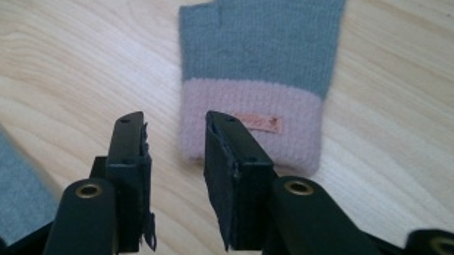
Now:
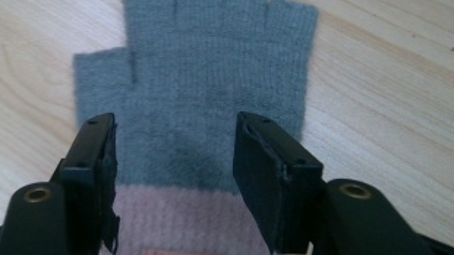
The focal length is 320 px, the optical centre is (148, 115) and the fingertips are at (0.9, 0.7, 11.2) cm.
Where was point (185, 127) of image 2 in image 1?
[256, 47]
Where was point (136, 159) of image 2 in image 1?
[222, 67]
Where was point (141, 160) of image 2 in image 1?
[225, 67]
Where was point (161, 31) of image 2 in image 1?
out of view
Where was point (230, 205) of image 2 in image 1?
[285, 92]
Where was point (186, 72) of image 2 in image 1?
[256, 18]
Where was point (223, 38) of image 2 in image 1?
[281, 0]
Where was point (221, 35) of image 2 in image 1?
out of view
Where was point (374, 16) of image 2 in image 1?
out of view
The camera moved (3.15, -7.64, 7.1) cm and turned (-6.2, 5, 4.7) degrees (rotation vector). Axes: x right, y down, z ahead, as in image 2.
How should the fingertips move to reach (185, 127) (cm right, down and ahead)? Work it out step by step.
Match in image 1: (256, 47)
Lens distortion: small
Without the rotation = (256, 47) rotated by (6.2, -5, -4.7) degrees = (221, 4)
Disparity in y = 4 − 127 = -123 px
Pixels from centre = 4 − 115 = -111 px
Depth = (focal length × move down − pixels from centre × move ahead) ÷ disparity = (320 × (-7.64) − (-111) × 7.1) ÷ (-123) = (-2444.8 − (-788.1)) ÷ (-123) = -1656.7 ÷ (-123) = 13.5 cm
Right of the camera = (x − centre x) × depth ÷ focal length = (185 − 148) × 13.5 ÷ 320 = 1.6 cm
Down from the camera = (y − centre y) × depth ÷ focal length = (127 − 115) × 13.5 ÷ 320 = 0.5 cm
Offset = (right, down, depth) − fingertips = (1.6, 0.5, 13.5) − (0.9, 0.7, 11.2) = (0.7, -0.2, 2.3) cm
Would closing now pinch that exact spot? no
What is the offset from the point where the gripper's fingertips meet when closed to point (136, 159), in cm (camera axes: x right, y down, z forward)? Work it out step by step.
Match in image 1: (222, 67)
Lens distortion: small
Without the rotation = (222, 67) rotated by (6.2, -5, -4.7) degrees = (189, 27)
Disparity in y = 27 − 159 = -132 px
Pixels from centre = 27 − 115 = -88 px
Depth = (focal length × move down − pixels from centre × move ahead) ÷ disparity = (320 × (-7.64) − (-88) × 7.1) ÷ (-132) = (-2444.8 − (-624.8)) ÷ (-132) = -1820 ÷ (-132) = 13.8 cm
Right of the camera = (x − centre x) × depth ÷ focal length = (136 − 148) × 13.8 ÷ 320 = -0.5 cm
Down from the camera = (y − centre y) × depth ÷ focal length = (159 − 115) × 13.8 ÷ 320 = 1.9 cm
Offset = (right, down, depth) − fingertips = (-0.5, 1.9, 13.8) − (0.9, 0.7, 11.2) = (-1.4, 1.2, 2.6) cm
Would closing now pinch that exact spot? no
